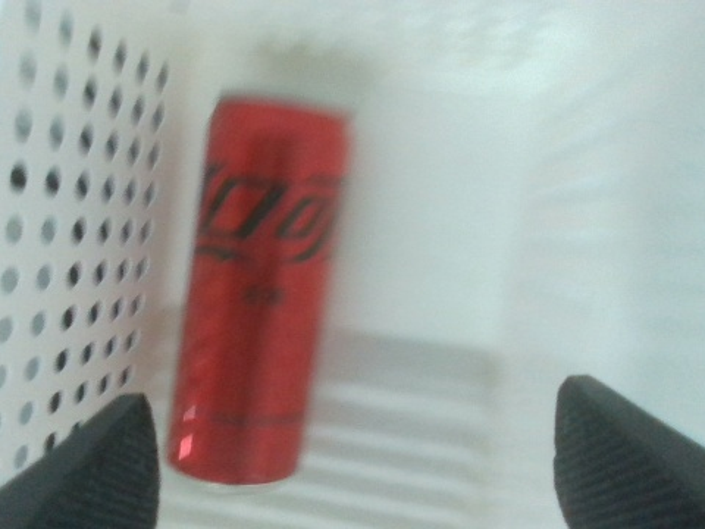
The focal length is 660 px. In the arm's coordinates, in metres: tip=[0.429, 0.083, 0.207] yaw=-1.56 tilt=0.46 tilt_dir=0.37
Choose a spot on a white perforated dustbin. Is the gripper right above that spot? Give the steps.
White perforated dustbin: pixel (33, 221)
Where the gripper would land: (425, 346)
Error right in the picture ≈ -0.115 m
Error up in the picture ≈ 0.051 m
Picture right, in the arm's axes = (cos(yaw), sin(yaw)) = (cos(-1.56), sin(-1.56)) = (0.011, -1.000)
Picture up, in the arm's axes = (-sin(yaw), cos(yaw)) = (1.000, 0.011)
Move = error right · picture right + error up · picture up = -0.115 · (0.011, -1.000) + 0.051 · (1.000, 0.011) = (0.050, 0.116) m
Goal = tip + move = (0.429, 0.083) + (0.050, 0.116) = (0.479, 0.199) m
Distance to move = √(0.050² + 0.116²) = 0.126 m
Lined up (within 0.02 m)? 0.126 ≥ 0.02, so no
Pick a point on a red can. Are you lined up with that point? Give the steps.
Red can: pixel (262, 279)
Where the gripper would land: (425, 346)
Error right in the picture ≈ -0.053 m
Error up in the picture ≈ 0.031 m
Picture right, in the arm's axes = (cos(yaw), sin(yaw)) = (cos(-1.56), sin(-1.56)) = (0.011, -1.000)
Picture up, in the arm's axes = (-sin(yaw), cos(yaw)) = (1.000, 0.011)
Move = error right · picture right + error up · picture up = -0.053 · (0.011, -1.000) + 0.031 · (1.000, 0.011) = (0.030, 0.053) m
Goal = tip + move = (0.429, 0.083) + (0.030, 0.053) = (0.459, 0.136) m
Distance to move = √(0.030² + 0.053²) = 0.061 m
Lined up (within 0.02 m)? 0.061 ≥ 0.02, so no
